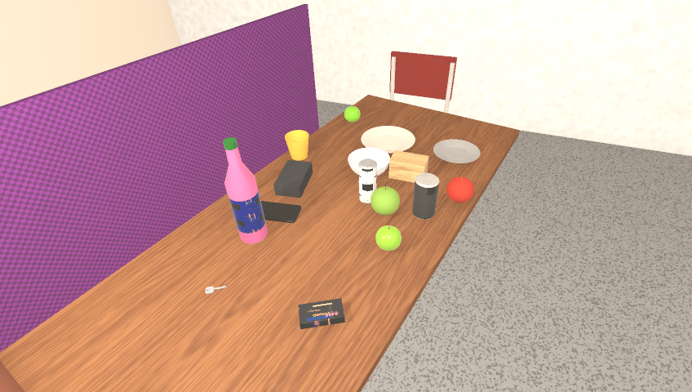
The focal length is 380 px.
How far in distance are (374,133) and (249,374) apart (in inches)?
38.39

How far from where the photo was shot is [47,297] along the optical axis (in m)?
1.170

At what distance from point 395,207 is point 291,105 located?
98.9 centimetres

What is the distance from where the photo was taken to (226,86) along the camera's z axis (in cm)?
147.6

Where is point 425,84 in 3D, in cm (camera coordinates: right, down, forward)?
(52.3, -73.3, 248.9)

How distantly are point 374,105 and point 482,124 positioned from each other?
1.520ft

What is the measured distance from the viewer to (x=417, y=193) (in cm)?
103.8

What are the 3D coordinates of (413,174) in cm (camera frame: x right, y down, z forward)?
(21.4, -6.9, 120.3)

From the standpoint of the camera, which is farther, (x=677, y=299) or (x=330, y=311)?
(x=677, y=299)

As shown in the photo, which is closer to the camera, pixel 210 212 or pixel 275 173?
pixel 210 212

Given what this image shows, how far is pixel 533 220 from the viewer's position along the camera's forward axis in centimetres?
239.8

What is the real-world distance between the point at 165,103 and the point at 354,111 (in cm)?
69.0

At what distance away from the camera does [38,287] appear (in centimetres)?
113.9

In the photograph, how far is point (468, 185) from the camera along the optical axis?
109.2cm

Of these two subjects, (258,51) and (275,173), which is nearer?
(275,173)

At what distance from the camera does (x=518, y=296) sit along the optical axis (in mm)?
1959

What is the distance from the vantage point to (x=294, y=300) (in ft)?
2.894
